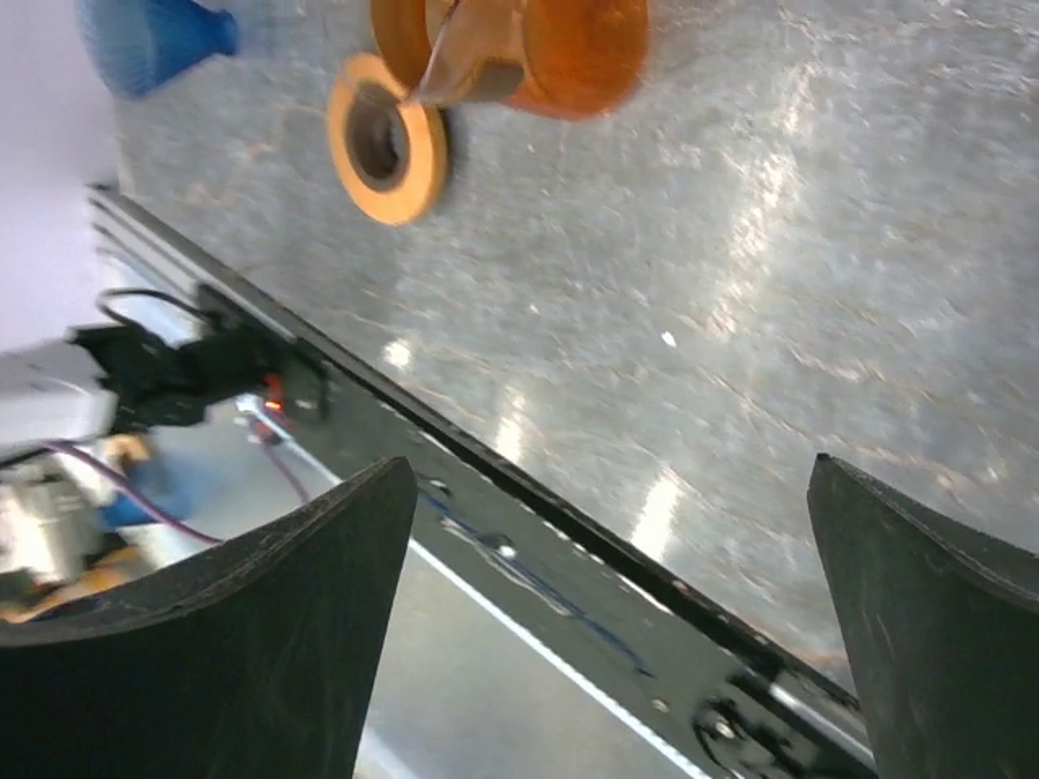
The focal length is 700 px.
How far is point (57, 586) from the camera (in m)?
1.400
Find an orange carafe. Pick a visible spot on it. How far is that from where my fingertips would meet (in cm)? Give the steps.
Where the fingertips would meet: at (609, 474), depth: about 14.9 cm
Orange carafe: at (547, 55), depth: about 30.6 cm
Ahead = object depth - fingertip depth = 30.6 - 14.9 = 15.7 cm
Right of the fingertips: about -2.9 cm
Down from the fingertips: about -16.5 cm
Straight-line distance = sqrt(ahead^2 + right^2 + down^2) = sqrt(15.7^2 + (-2.9)^2 + (-16.5)^2) = 23.0 cm
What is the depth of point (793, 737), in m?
0.433
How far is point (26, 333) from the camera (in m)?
0.778
